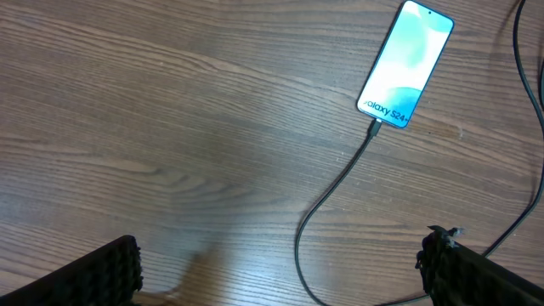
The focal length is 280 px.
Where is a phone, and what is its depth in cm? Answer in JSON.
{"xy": [410, 52], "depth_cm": 36.4}
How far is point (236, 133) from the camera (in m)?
0.376
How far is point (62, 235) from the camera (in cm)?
38.4
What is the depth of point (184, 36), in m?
0.361
